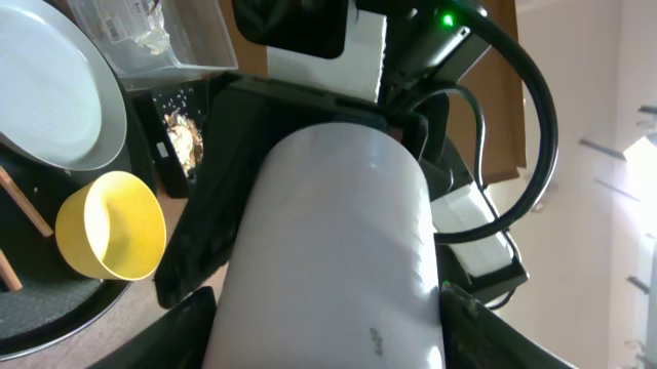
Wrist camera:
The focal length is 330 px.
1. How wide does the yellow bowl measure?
11.3 cm
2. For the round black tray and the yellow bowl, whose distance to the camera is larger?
the yellow bowl
